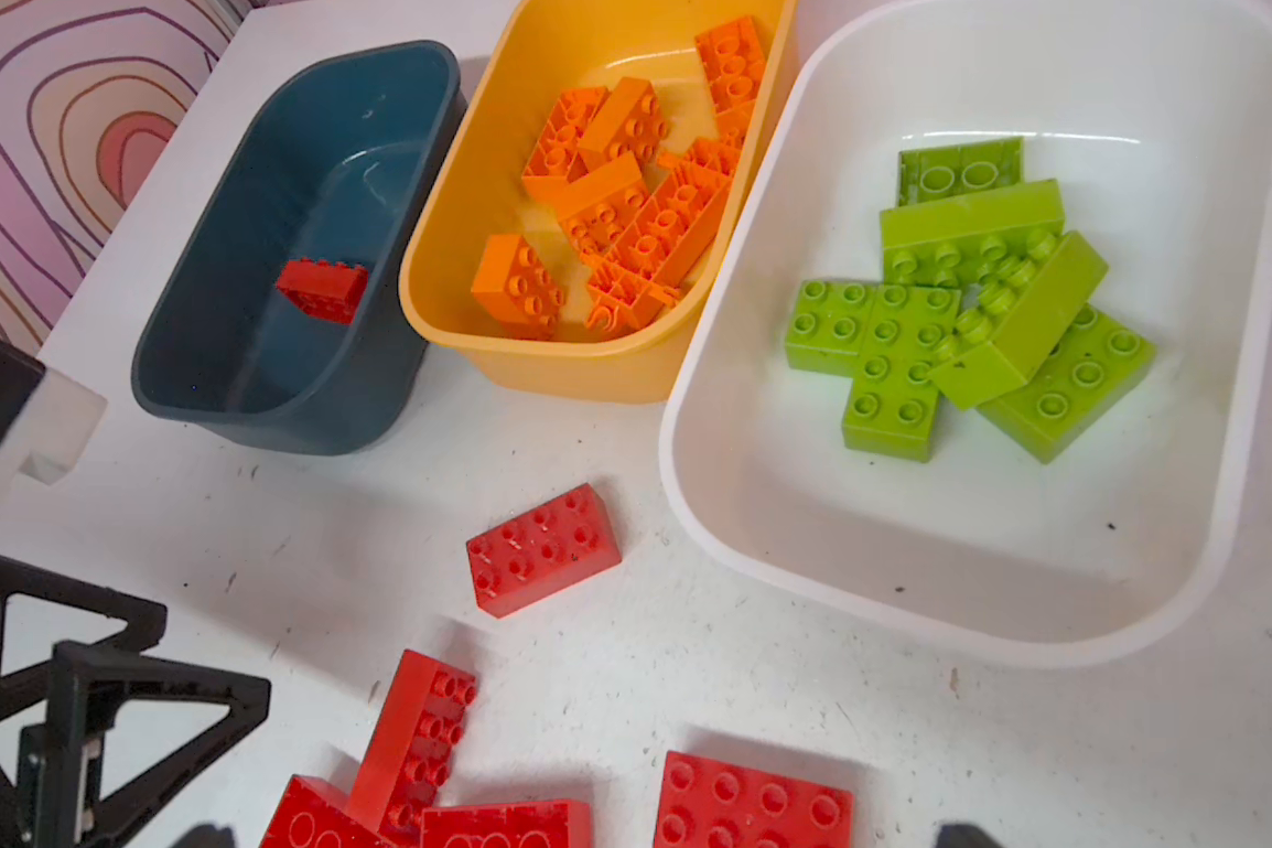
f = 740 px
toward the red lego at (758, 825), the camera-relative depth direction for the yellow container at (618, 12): closer
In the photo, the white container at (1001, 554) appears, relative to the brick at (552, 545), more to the right.
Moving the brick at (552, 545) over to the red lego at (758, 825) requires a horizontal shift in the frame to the right.
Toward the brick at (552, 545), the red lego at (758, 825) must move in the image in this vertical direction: up.
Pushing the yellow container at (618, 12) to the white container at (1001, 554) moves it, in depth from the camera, closer
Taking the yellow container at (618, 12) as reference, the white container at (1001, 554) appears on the right side in the photo.
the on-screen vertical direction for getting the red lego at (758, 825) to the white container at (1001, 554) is up
